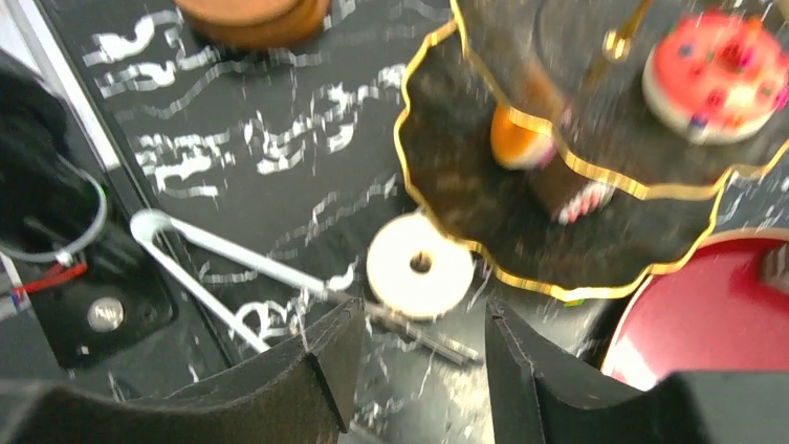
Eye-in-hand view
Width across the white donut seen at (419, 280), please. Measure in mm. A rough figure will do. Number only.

70

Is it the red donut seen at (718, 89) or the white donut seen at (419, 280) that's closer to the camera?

red donut

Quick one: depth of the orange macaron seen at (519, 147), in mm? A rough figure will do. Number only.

321

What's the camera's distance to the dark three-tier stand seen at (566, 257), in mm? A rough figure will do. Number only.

334

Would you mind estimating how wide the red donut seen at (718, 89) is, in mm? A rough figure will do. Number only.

71

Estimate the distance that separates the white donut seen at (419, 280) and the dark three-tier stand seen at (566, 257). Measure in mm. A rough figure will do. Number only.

113

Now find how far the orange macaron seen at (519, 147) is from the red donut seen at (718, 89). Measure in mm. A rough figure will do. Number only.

131

